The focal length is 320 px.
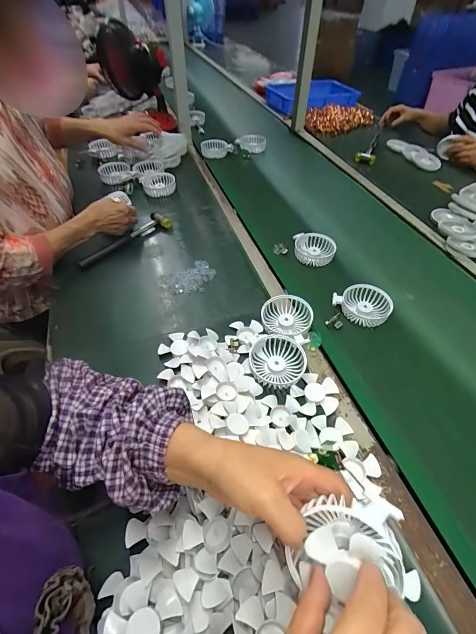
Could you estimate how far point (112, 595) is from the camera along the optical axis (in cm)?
33.6

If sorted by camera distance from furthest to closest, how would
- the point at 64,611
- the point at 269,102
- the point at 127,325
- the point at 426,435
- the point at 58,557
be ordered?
the point at 269,102, the point at 127,325, the point at 426,435, the point at 58,557, the point at 64,611

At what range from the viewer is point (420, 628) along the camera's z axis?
0.20 metres

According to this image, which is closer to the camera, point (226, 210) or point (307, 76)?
point (226, 210)

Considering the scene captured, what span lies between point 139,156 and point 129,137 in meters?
0.07

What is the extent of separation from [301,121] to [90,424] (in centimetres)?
145.1

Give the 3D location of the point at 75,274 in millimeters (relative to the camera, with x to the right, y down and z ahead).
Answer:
(-344, -89, 686)

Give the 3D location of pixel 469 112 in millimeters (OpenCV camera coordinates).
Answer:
(873, -773, 1216)

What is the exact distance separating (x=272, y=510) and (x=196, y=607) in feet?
0.56

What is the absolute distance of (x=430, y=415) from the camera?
0.52 m

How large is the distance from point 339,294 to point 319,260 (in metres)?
0.12

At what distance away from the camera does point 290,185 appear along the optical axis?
1.15 m

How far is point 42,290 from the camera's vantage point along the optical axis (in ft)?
2.57

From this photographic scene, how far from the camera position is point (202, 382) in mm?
490

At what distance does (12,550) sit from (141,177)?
3.106ft

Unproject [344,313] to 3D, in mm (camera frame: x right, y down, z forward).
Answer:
(201, -6, 612)

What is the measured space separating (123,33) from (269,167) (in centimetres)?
68.2

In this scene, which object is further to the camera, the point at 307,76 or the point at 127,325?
the point at 307,76

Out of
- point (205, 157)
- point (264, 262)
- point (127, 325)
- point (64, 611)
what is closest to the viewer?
point (64, 611)

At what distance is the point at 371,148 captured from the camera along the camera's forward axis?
1.17 metres

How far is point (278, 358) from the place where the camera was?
20.73 inches

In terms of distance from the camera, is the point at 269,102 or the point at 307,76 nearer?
the point at 307,76

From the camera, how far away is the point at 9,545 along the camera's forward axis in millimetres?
228
